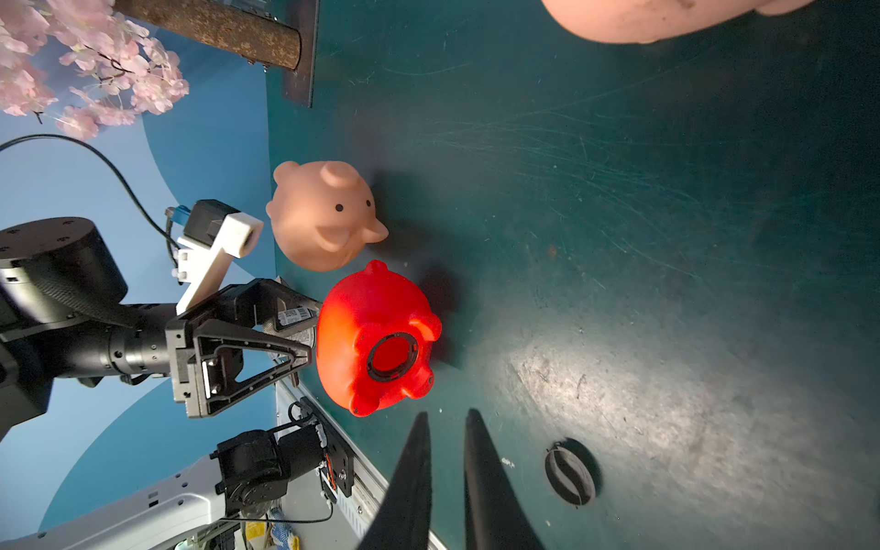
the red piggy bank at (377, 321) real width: 106mm
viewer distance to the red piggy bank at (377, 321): 237mm
